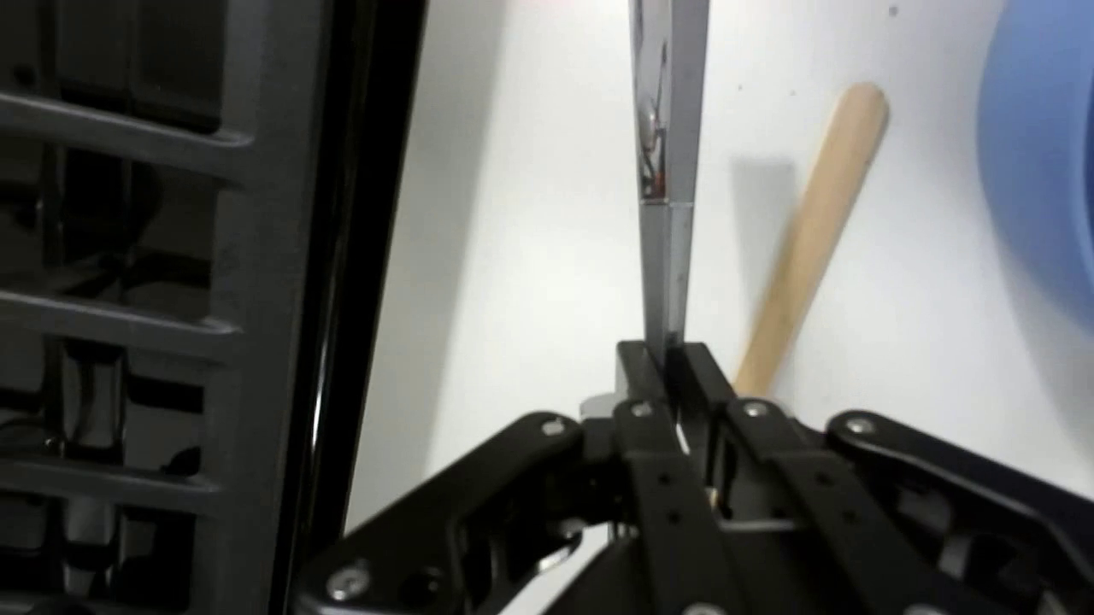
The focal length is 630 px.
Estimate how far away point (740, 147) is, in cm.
20.0
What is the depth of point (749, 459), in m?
0.11
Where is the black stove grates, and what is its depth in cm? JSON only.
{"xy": [120, 325], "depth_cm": 16.7}
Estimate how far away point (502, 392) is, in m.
0.22
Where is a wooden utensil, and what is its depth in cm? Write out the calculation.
Pixel: (812, 230)
Edge pixels: (788, 231), (834, 250)
Apparent span = √((834 - 788)² + (250 - 231)²) = 50 px
Real span ≈ 1.7 cm
Distance from the camera = focal length · real span / apparent span = 630 · 1.7 / 50 = 21.4 cm
